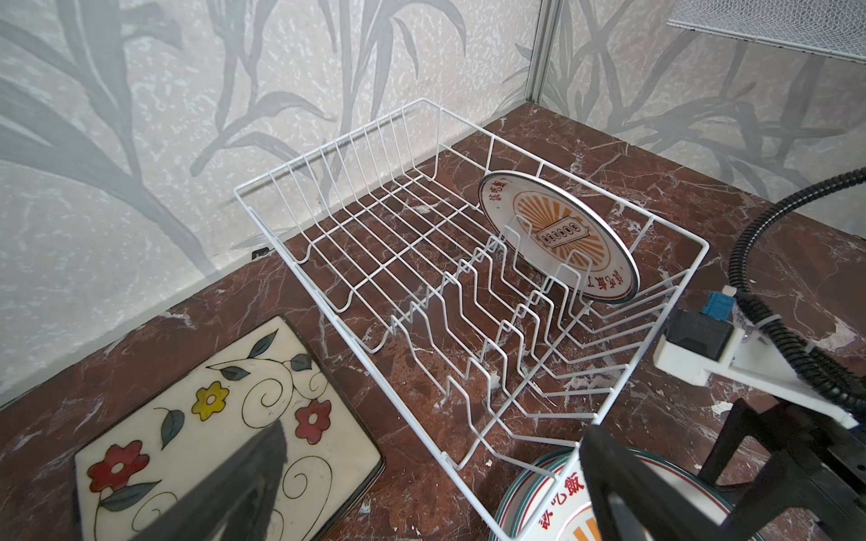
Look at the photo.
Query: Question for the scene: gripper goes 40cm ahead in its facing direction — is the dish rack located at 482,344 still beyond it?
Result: No.
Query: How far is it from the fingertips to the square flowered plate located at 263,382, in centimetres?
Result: Around 30.0cm to the square flowered plate located at 263,382.
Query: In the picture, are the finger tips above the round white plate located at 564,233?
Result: No.
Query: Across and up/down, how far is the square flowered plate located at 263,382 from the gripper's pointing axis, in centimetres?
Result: Aligning the claw with the square flowered plate located at 263,382 in gripper coordinates takes 17.8cm to the left and 15.9cm down.
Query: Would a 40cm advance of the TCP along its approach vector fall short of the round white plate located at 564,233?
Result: No.
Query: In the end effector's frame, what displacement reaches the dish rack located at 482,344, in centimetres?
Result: The fingertips will meet the dish rack located at 482,344 after a gripper-frame move of 6.7cm to the right, 15.9cm down and 23.6cm forward.
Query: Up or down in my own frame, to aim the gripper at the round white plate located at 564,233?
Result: In gripper coordinates, pointing straight at the round white plate located at 564,233 requires the gripper to move down.
